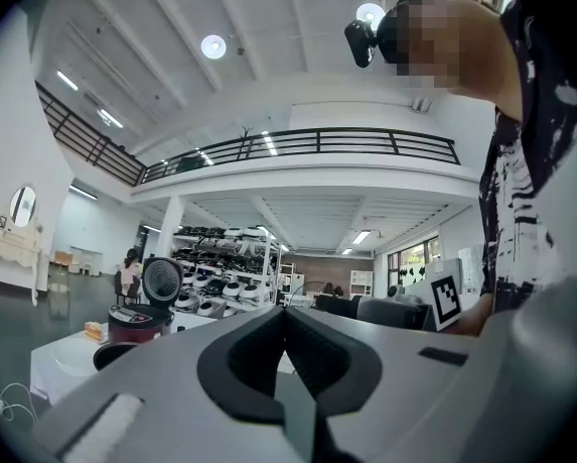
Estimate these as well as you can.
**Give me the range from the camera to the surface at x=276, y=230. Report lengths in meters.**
4.668m.

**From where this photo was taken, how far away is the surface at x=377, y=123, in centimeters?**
About 233.6cm from the camera.

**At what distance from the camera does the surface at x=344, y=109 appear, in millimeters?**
Around 2585mm.

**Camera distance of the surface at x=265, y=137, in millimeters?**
The surface at x=265, y=137 sits about 2677mm away.

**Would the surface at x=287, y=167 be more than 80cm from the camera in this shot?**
Yes.

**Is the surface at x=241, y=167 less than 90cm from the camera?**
No.

